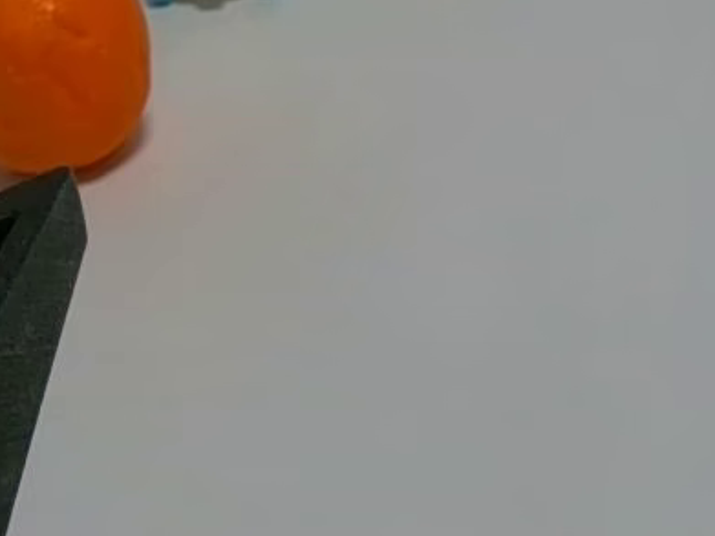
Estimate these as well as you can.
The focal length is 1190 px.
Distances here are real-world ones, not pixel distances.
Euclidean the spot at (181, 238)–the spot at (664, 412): 0.163 meters.
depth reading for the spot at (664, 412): 0.298 meters.
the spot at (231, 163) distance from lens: 0.416 meters.
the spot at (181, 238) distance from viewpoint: 0.381 meters.
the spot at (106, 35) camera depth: 0.384 meters.
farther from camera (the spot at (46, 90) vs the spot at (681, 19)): The spot at (681, 19).
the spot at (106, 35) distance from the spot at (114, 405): 0.131 meters.
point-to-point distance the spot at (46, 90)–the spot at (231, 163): 0.068 meters.
